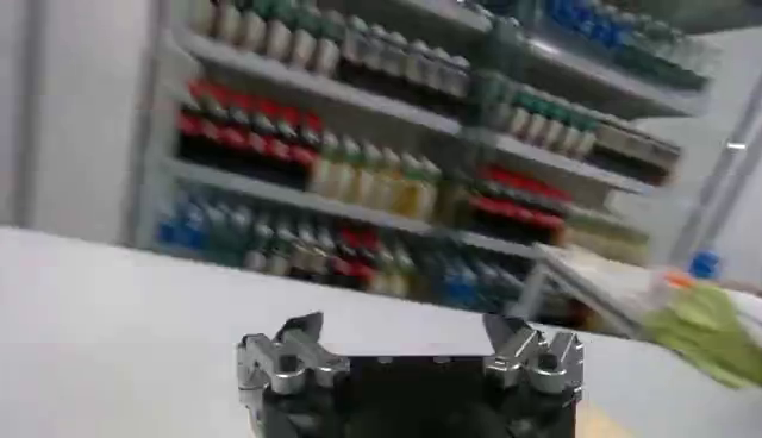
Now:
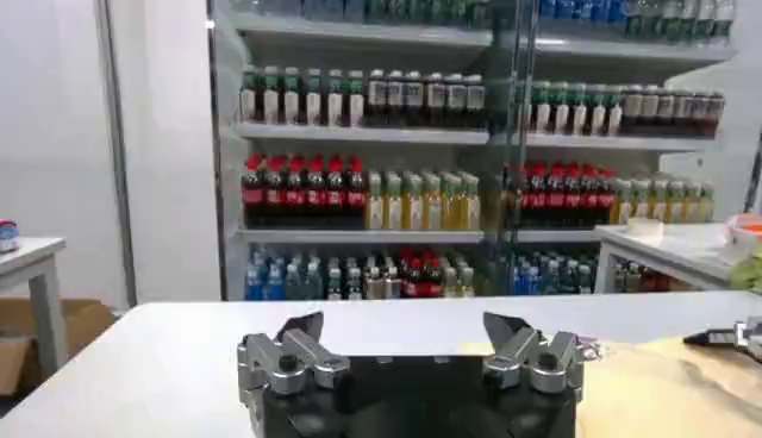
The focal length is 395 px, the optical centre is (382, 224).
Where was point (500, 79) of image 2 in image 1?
[485, 70]
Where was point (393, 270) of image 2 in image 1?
[328, 243]
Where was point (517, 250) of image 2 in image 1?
[456, 250]
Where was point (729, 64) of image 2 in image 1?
[696, 122]
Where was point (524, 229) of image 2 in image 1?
[470, 230]
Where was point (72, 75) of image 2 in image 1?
out of view
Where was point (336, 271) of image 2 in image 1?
[265, 230]
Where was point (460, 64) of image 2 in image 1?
[449, 44]
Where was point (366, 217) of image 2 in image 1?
[311, 179]
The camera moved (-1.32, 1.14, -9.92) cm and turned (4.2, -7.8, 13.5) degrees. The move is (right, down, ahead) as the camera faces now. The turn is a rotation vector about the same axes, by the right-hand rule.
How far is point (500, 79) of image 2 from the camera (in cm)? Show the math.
Match in image 1: (485, 70)
Lens distortion: small
With the camera's turn undone = (485, 70) rotated by (-4.2, 7.8, -13.5) degrees = (504, 71)
Shift in y = 71 - 79 = -8 px, too small to triangulate
Depth by eye ~ 132.9 cm
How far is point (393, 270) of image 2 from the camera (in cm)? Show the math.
Match in image 1: (328, 243)
Lens distortion: small
With the camera's turn undone = (328, 243) rotated by (-4.2, 7.8, -13.5) degrees = (391, 277)
Shift in y = 277 - 270 = 7 px, too small to triangulate
Depth by eye ~ 145.9 cm
